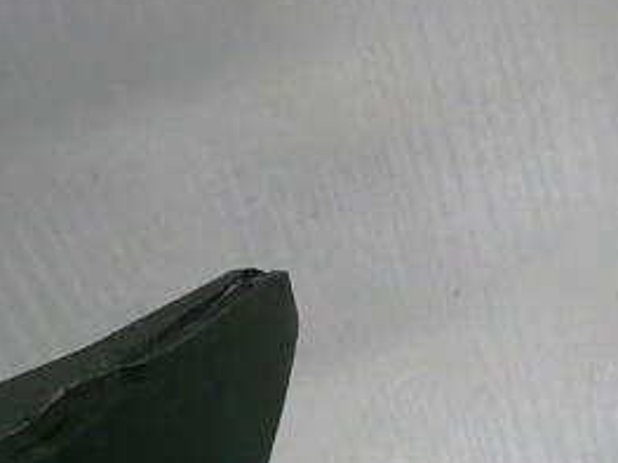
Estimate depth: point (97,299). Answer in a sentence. Relative to the camera, point (97,299) sits at a depth of 239 millimeters.
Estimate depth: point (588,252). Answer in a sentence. Relative to the camera, point (588,252) sits at a depth of 260 millimeters.
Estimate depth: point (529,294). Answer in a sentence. Relative to the camera, point (529,294) sits at a depth of 261 millimeters.
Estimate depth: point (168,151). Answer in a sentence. Relative to the camera, point (168,151) sits at a depth of 231 millimeters.
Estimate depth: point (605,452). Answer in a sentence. Relative to the camera, point (605,452) sits at a depth of 283 millimeters.
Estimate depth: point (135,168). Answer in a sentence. Relative to the camera, point (135,168) sits at a depth of 230 millimeters.
